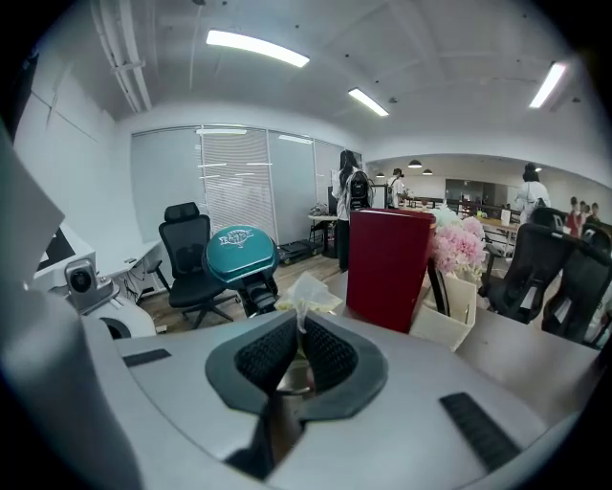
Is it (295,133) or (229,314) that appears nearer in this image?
(229,314)

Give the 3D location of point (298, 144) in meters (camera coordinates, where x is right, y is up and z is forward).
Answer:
(-0.072, 2.006, 2.645)

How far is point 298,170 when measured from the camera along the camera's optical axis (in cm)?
277.1

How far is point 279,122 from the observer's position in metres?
2.299

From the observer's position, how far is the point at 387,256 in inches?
10.77

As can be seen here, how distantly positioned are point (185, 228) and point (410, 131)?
5.028 meters

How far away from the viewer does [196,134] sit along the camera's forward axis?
5.399 feet

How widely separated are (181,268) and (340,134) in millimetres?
4251

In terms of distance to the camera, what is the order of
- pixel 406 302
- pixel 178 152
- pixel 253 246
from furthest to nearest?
pixel 178 152
pixel 406 302
pixel 253 246

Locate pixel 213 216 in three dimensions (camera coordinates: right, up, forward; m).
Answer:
(-1.411, 0.396, 2.081)

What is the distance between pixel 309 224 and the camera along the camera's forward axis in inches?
124.22

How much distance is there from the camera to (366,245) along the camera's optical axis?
0.310 meters

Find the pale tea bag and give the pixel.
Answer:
(306, 292)

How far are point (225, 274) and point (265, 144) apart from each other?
285.3 cm

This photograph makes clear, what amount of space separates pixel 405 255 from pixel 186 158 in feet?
8.991

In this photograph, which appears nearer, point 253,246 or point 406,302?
point 253,246

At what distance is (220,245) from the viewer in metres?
0.156

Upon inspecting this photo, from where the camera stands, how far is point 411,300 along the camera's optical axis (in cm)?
24.6
